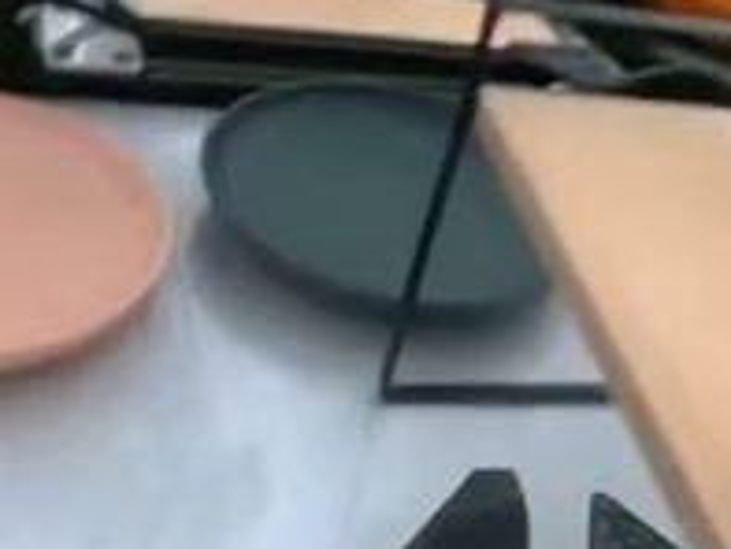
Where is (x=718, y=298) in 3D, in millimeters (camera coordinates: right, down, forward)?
(101, 7, 336)

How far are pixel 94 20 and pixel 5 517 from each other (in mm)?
334

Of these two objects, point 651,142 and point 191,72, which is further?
point 191,72

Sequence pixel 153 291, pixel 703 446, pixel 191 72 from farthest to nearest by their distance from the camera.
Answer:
pixel 191 72, pixel 153 291, pixel 703 446

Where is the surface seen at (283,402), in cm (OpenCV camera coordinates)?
(-3.2, 5.1, 48.0)

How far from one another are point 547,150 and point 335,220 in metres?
0.207

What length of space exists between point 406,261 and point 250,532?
0.588ft

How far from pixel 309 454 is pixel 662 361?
7.33 inches

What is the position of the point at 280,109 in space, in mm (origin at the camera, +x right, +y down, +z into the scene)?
(-43, -86, 629)

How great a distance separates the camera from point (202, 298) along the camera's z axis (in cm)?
52.4

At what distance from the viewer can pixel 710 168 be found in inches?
15.81

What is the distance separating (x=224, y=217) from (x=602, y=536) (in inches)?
17.86

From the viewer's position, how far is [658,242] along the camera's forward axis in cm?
35.5

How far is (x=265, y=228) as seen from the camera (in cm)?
55.5

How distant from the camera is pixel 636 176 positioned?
38.6 centimetres

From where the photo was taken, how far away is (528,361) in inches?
20.94

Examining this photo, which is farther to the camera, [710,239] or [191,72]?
[191,72]

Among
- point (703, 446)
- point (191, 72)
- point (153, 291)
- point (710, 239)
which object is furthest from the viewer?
point (191, 72)

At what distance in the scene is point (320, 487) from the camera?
445mm

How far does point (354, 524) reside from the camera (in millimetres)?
432

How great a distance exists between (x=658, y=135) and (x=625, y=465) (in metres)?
0.148

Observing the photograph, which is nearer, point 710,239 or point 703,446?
point 703,446

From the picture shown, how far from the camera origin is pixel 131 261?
50.7 centimetres
